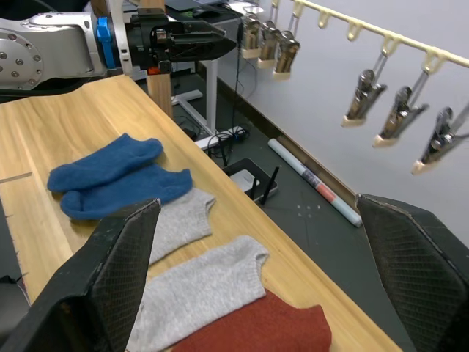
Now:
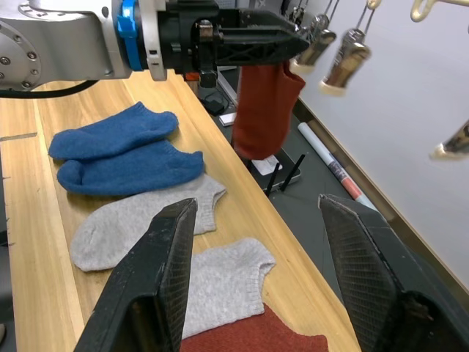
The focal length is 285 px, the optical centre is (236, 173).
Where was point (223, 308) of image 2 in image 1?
[230, 297]
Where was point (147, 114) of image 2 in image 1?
[133, 143]
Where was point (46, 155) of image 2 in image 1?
[44, 190]
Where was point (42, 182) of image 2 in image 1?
[44, 215]
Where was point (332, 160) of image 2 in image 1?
[304, 169]
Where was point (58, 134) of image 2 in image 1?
[55, 170]
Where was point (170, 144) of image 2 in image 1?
[159, 167]
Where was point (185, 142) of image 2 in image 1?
[172, 163]
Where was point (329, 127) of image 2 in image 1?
[297, 139]
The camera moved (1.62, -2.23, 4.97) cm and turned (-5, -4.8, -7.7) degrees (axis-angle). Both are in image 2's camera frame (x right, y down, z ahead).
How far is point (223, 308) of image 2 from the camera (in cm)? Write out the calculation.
Same point in image 1: (230, 297)
Lens distortion: small
With the camera's turn undone = (230, 297) rotated by (5, 4.8, 7.7) degrees = (239, 268)
Shift in y = 268 − 308 = -40 px
Pixels from centre = 268 − 173 = 95 px
Depth = (focal length × move down − pixels from centre × move ahead) ÷ shift = (285 × (-2.23) − 95 × 4.97) ÷ (-40) = (-635.55 − 472.15) ÷ (-40) = -1107.7 ÷ (-40) = 27.7 cm
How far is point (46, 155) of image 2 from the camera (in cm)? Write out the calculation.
Same point in image 1: (44, 190)
Lens distortion: small
With the camera's turn undone = (44, 190) rotated by (5, 4.8, 7.7) degrees = (78, 142)
Shift in x = 78 − 46 = 32 px
Pixels from centre = 78 − 236 = -158 px
Depth = (focal length × move right − pixels from centre × move ahead) ÷ shift = (285 × 1.62 − (-158) × 4.97) ÷ 32 = (461.7 − (-785.26)) ÷ 32 = 1246.96 ÷ 32 = 39.0 cm
